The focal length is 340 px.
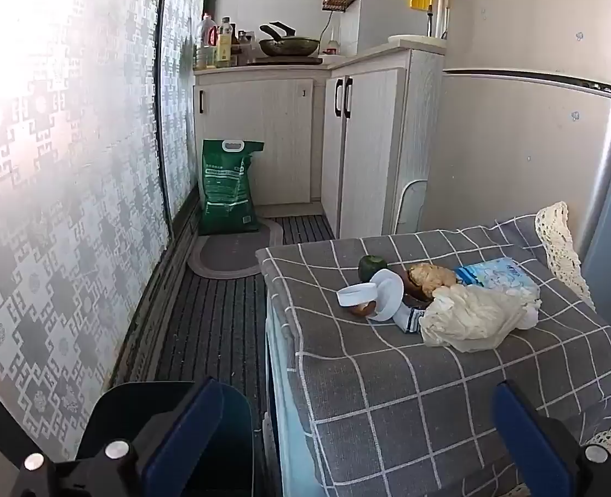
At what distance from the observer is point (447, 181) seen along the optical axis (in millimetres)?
571

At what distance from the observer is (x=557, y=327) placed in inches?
8.50

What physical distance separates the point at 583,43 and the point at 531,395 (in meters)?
0.370

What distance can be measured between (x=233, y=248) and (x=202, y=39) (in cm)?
94.7

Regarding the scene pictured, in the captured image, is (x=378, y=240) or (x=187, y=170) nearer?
(x=378, y=240)

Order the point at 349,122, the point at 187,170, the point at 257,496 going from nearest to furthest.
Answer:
1. the point at 257,496
2. the point at 349,122
3. the point at 187,170

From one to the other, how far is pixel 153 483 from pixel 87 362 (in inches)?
22.37

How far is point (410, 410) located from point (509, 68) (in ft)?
1.469

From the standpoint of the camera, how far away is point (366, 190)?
0.866 meters

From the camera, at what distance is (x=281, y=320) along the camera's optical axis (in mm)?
225

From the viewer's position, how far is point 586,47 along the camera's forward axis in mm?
220

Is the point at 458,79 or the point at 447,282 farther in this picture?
the point at 458,79

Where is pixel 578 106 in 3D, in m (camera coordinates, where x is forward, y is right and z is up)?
(0.253, 0.286, 0.169)

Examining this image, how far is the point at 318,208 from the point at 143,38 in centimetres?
113.6

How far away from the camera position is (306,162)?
5.025ft

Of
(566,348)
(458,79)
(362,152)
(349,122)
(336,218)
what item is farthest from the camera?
(336,218)

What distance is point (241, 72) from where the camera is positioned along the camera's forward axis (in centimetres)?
130.8

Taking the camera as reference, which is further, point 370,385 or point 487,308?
point 487,308

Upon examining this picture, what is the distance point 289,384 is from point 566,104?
397 millimetres

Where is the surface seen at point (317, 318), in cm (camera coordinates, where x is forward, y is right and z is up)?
(22.0, 0.7, -4.7)

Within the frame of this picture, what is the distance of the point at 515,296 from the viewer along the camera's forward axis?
23.9 centimetres

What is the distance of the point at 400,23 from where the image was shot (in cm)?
124.9

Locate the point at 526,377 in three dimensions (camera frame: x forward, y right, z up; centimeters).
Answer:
(18.3, 15.1, -8.7)
